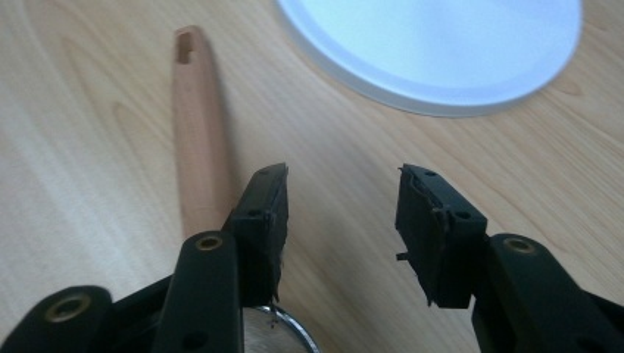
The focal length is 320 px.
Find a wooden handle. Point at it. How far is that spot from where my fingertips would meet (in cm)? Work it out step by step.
Where the fingertips would meet: pixel (336, 194), depth: about 11.2 cm
Wooden handle: pixel (205, 183), depth: about 13.1 cm
Forward = object depth - fingertip depth = 13.1 - 11.2 = 1.9 cm
Right of the fingertips: about -5.2 cm
Down from the fingertips: about -0.4 cm
Distance = sqrt(forward^2 + right^2 + down^2) = sqrt(1.9^2 + (-5.2)^2 + (-0.4)^2) = 5.6 cm
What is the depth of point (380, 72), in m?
0.18
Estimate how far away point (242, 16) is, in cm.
19.0
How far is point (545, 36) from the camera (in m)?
0.20
